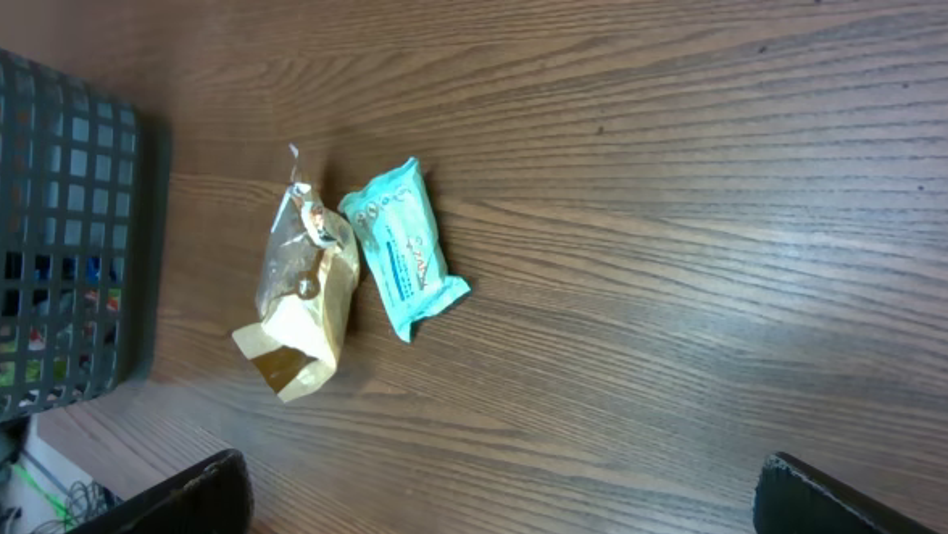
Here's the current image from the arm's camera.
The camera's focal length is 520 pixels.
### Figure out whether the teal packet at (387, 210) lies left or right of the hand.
Looks like left.

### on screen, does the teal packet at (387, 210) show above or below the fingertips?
The teal packet at (387, 210) appears above the fingertips in the camera image.

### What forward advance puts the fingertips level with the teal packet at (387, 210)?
The teal packet at (387, 210): 325 millimeters.

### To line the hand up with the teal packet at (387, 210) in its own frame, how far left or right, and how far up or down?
It's 90 millimeters to the left and 43 millimeters down.

